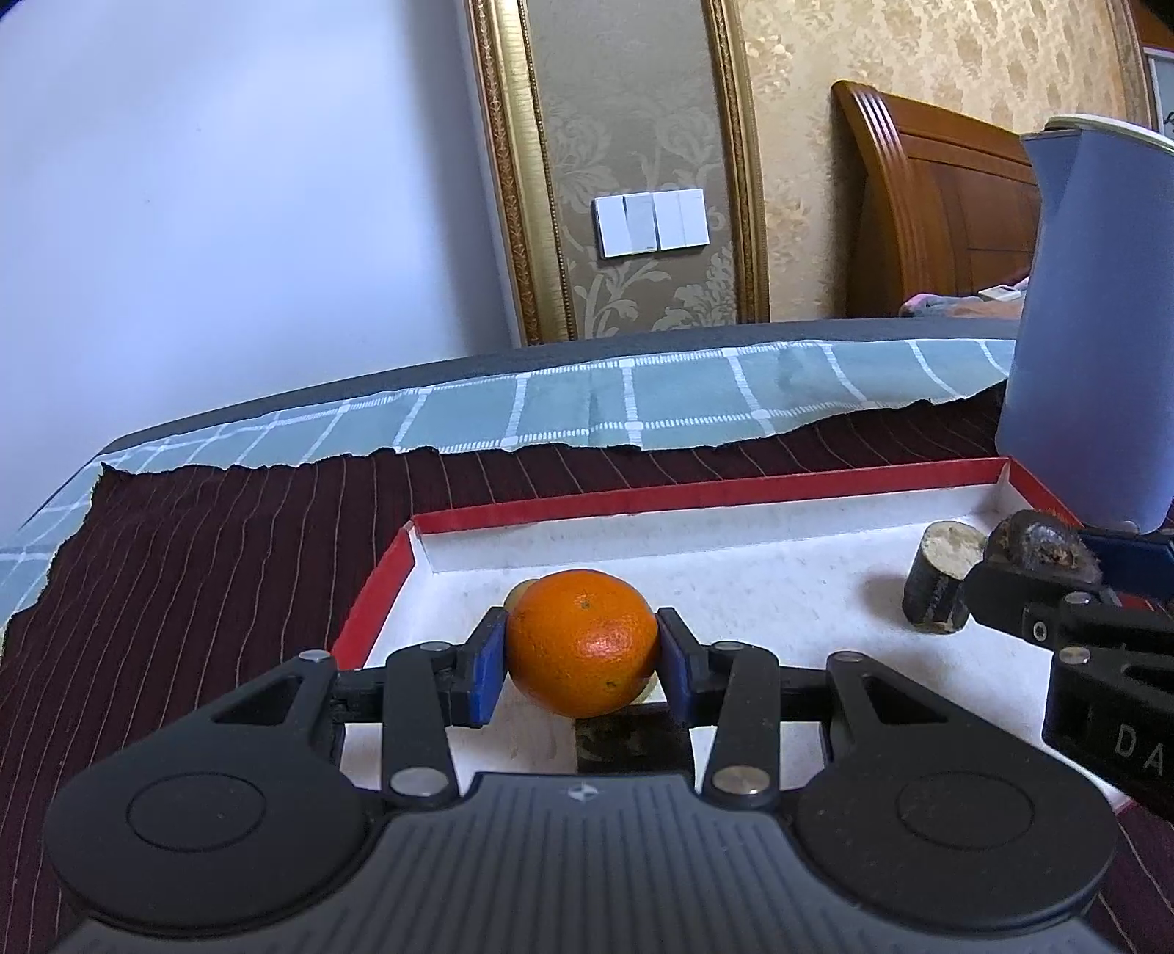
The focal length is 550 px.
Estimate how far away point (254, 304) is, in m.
0.71
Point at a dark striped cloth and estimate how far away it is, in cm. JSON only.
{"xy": [193, 577], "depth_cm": 28.8}
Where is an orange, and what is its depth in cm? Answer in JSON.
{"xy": [580, 634], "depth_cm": 13.0}
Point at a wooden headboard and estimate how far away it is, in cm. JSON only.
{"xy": [952, 197], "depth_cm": 79.7}
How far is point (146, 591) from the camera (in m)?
0.28
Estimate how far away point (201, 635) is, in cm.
24.5
